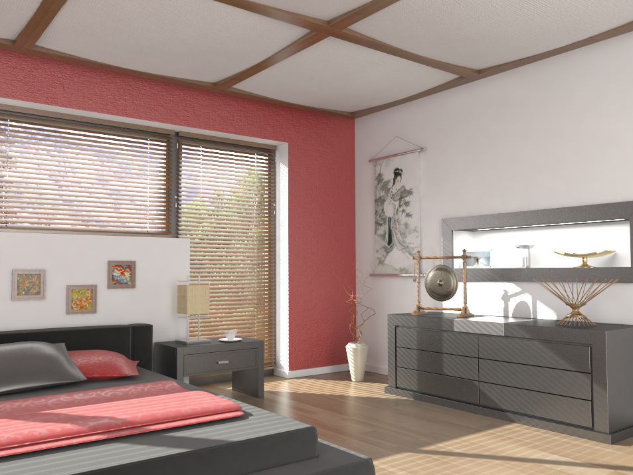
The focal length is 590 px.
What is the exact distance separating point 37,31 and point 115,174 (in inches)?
50.9

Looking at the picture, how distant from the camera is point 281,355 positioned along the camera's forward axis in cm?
529

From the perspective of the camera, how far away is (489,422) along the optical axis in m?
3.66

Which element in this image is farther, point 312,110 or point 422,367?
point 312,110

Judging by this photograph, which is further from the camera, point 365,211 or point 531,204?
point 365,211

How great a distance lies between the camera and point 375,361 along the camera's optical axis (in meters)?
5.47

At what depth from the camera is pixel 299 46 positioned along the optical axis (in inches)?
147

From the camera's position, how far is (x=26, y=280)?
3.85 meters

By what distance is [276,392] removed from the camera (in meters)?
4.58

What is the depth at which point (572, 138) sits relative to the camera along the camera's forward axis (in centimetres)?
402

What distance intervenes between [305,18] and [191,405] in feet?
7.14

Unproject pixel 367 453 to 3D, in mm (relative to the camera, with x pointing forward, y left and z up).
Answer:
(3027, -263, -1113)

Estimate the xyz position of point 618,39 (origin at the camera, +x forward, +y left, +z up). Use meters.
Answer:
(3.80, -1.93, 1.27)

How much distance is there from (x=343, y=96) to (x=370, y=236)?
4.79 ft

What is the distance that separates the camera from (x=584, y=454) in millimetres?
3011

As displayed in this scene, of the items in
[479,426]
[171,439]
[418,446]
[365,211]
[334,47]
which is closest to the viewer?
[171,439]

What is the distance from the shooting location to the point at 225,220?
16.9ft

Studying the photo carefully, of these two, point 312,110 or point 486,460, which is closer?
point 486,460

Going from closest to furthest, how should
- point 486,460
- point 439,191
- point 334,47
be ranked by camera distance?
point 486,460 → point 334,47 → point 439,191

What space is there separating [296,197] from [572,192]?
2.33 meters

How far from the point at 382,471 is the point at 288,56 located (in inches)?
103

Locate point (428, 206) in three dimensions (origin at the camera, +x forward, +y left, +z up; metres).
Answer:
(5.02, -0.95, 0.27)

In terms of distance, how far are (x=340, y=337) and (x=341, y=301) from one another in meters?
0.34
